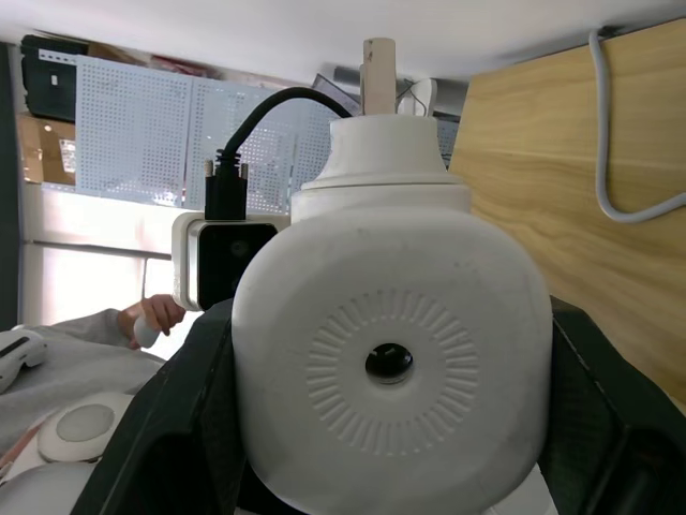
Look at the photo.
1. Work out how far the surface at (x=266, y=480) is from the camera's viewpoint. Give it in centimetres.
Its depth is about 7.5 cm.
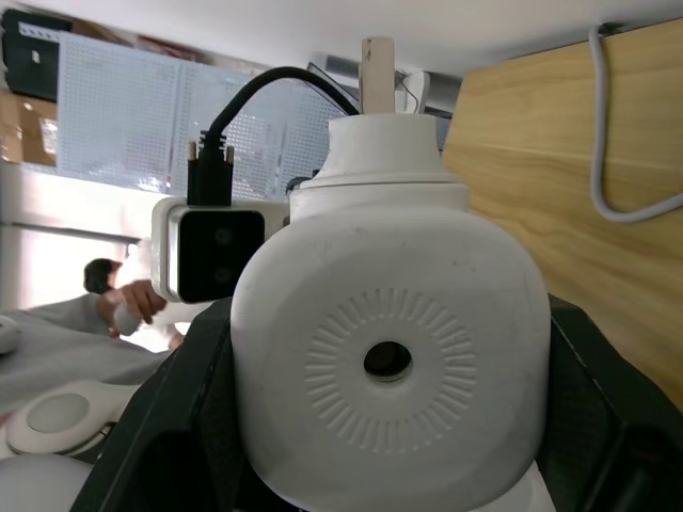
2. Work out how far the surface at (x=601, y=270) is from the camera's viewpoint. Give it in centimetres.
Its depth is about 31.8 cm.
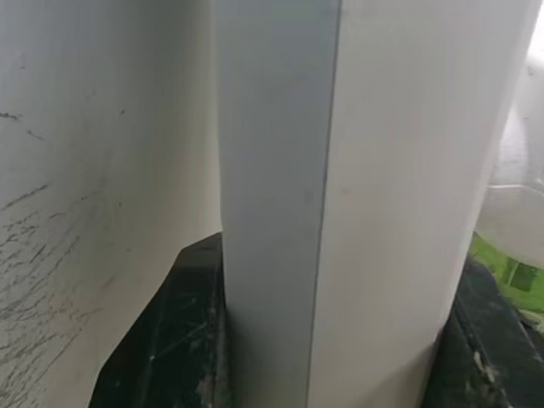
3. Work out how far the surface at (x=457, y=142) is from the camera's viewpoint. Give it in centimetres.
Its depth is about 5.5 cm.
